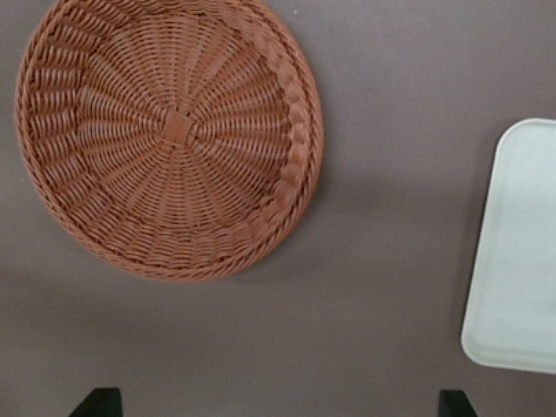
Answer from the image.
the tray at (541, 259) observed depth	52.8 cm.
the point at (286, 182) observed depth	52.3 cm.
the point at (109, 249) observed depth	55.3 cm.
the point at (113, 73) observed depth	54.3 cm.
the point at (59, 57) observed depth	52.3 cm.
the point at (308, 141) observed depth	48.2 cm.
